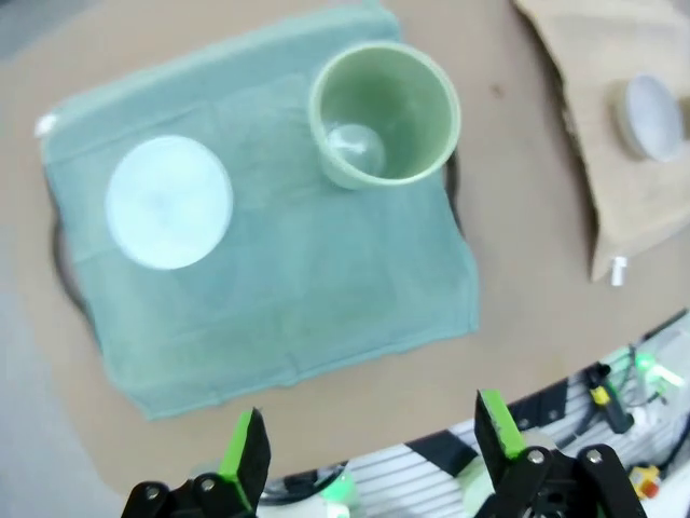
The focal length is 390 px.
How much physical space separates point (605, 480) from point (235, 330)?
329 mm

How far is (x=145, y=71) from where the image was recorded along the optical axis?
1.002 feet

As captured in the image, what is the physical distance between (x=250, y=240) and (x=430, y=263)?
178mm

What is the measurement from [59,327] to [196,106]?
264 mm

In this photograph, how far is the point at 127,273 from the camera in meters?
0.330

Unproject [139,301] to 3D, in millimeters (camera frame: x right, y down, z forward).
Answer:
(-189, 32, 338)

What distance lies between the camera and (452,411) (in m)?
0.438

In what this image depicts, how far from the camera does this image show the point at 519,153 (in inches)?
16.13

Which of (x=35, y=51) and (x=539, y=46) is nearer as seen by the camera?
(x=35, y=51)

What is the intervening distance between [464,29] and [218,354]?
439 millimetres

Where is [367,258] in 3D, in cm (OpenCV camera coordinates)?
(2.7, -0.9, 37.8)

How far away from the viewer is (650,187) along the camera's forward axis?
38.6 cm

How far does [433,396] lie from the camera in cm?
43.4

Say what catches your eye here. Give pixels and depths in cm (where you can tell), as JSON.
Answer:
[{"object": "blue bowl", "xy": [168, 201], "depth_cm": 30.8}, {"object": "green cup", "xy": [385, 113]}]

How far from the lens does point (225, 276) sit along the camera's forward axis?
0.355 metres

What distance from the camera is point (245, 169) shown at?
33.8cm
